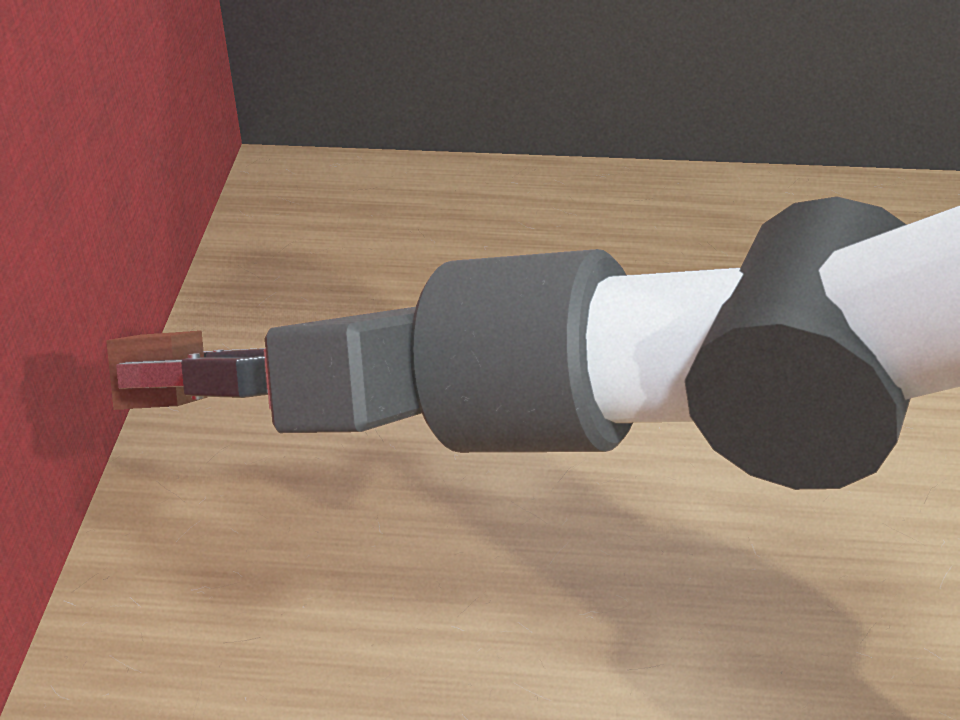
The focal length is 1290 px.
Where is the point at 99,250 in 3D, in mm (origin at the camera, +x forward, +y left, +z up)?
(690, 204, 59)

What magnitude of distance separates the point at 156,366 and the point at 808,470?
0.252 metres

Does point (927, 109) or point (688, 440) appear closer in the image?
point (688, 440)

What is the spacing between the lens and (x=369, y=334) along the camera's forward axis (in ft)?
1.389

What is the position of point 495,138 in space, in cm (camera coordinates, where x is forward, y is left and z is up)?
(94.1, -1.1, 16.2)

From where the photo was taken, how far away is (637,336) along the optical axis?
1.377 feet

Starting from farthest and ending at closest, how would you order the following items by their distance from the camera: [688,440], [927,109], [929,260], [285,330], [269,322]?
[927,109] > [269,322] > [688,440] > [285,330] > [929,260]

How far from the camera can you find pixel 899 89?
2.909 ft

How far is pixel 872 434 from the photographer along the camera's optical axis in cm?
38.7

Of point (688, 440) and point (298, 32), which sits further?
point (298, 32)

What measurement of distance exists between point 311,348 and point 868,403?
0.176 m

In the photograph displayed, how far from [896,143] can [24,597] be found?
0.651 m

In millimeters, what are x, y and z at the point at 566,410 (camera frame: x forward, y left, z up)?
(426, -29, -17)

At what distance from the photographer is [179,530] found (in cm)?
67.9

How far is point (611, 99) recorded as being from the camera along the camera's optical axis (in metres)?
0.912

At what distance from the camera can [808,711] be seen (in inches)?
23.32

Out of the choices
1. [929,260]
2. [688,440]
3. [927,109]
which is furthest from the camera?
[927,109]

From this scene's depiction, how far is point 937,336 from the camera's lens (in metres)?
0.358

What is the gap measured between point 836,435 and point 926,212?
546mm

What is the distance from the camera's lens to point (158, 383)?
1.655 feet

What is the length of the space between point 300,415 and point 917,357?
0.639 feet
